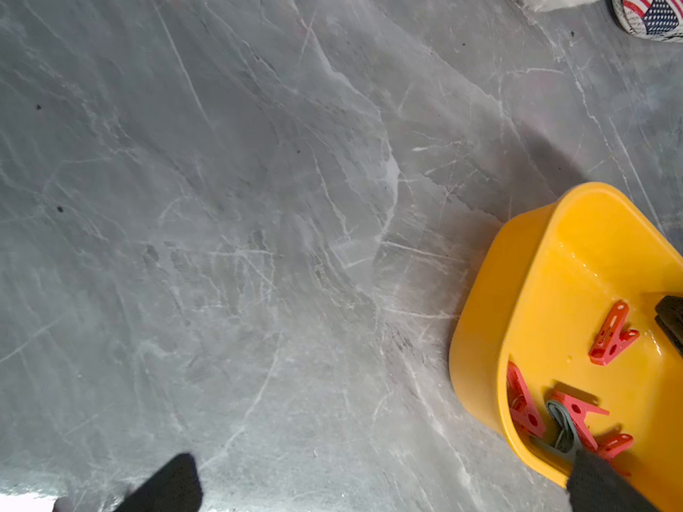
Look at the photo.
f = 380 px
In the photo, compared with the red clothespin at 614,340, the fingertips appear lower.
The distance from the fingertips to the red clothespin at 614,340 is 0.27 m.
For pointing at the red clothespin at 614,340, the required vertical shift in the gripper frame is down.
